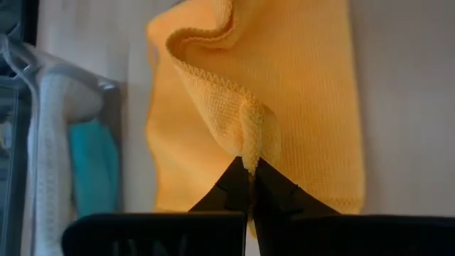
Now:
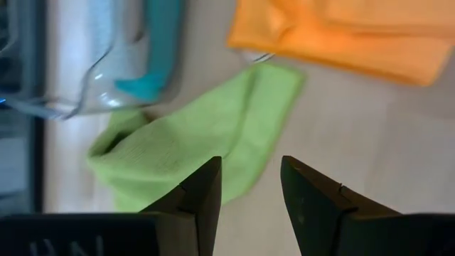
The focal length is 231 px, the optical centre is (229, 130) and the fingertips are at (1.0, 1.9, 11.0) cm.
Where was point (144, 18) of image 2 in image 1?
[72, 198]
